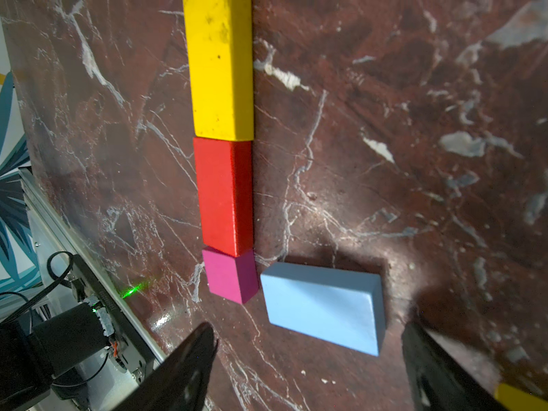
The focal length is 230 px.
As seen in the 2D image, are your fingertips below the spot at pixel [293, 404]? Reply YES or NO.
NO
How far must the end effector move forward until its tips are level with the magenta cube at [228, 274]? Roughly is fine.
4 centimeters
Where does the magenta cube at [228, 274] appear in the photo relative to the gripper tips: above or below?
above
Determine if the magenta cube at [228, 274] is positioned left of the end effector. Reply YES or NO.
YES
